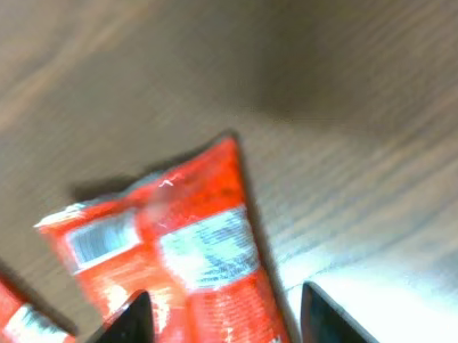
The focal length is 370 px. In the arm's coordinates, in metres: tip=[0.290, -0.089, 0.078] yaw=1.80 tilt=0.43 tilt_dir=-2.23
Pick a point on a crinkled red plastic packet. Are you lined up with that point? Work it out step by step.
Crinkled red plastic packet: pixel (158, 239)
Spot straight below the gripper: (273, 232)
Gap right in the picture: about -0.048 m
Gap up in the picture: about 0.000 m
Picture right, in the arm's axes = (cos(yaw), sin(yaw)) = (cos(1.80), sin(1.80)) = (-0.227, 0.974)
Picture up, in the arm's axes = (-sin(yaw), cos(yaw)) = (-0.974, -0.227)
Move = gap right * picture right + gap up * picture up = -0.048 * (-0.227, 0.974) + 0.000 * (-0.974, -0.227) = (0.011, -0.047) m
New position = tip + move = (0.290, -0.089) + (0.011, -0.047) = (0.301, -0.136) m
Distance to move = sqrt(0.011^2 + (-0.047)^2) = 0.048 m
Lined up (within 0.02 m)? 0.048 >= 0.02, so no
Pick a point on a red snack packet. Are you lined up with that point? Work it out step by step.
Red snack packet: pixel (22, 327)
Spot straight below the gripper: (273, 232)
Gap right in the picture: about -0.154 m
Gap up in the picture: about -0.069 m
Picture right, in the arm's axes = (cos(yaw), sin(yaw)) = (cos(1.80), sin(1.80)) = (-0.227, 0.974)
Picture up, in the arm's axes = (-sin(yaw), cos(yaw)) = (-0.974, -0.227)
Move = gap right * picture right + gap up * picture up = -0.154 * (-0.227, 0.974) + (-0.069) * (-0.974, -0.227) = (0.102, -0.134) m
New position = tip + move = (0.290, -0.089) + (0.102, -0.134) = (0.392, -0.223) m
Distance to move = sqrt(0.102^2 + (-0.134)^2) = 0.168 m
Lined up (within 0.02 m)? 0.168 >= 0.02, so no
